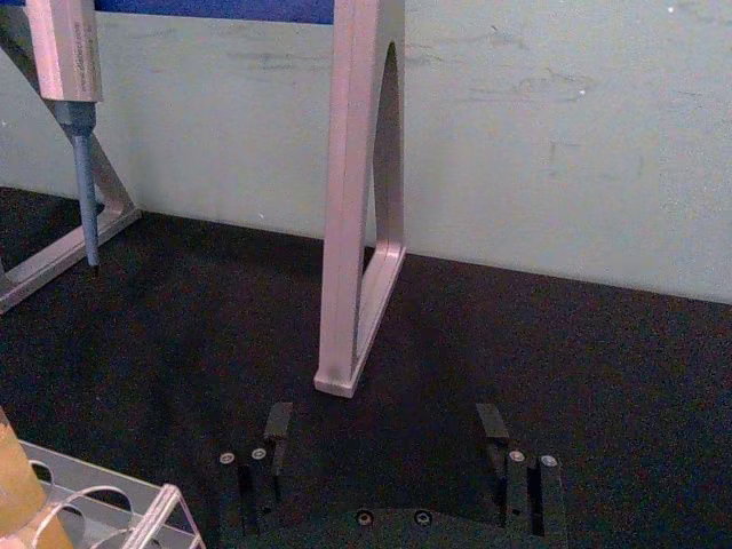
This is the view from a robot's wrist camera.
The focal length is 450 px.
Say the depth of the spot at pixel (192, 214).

The depth is 0.471 metres.

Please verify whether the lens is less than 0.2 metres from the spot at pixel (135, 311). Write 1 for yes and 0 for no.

0

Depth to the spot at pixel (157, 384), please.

I'd estimate 0.293 metres.

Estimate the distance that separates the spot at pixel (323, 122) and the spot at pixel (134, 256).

Around 0.210 metres, point to point.

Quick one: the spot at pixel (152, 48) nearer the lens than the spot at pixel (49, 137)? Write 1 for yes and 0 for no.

1

